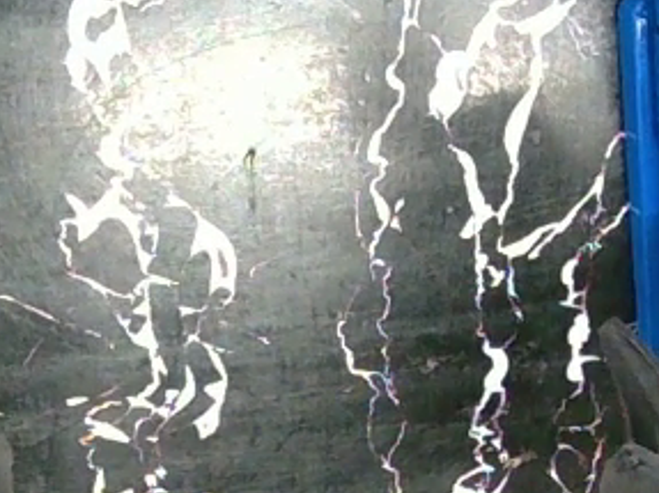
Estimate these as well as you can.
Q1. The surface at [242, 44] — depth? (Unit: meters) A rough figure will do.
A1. 0.29 m

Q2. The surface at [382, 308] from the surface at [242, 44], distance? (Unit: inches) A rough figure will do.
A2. 4 in

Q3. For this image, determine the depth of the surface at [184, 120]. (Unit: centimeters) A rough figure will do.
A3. 29 cm

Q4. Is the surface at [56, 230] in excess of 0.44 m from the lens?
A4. no

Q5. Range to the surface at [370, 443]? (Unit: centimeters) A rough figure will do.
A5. 36 cm

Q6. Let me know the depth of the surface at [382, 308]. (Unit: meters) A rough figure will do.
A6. 0.34 m

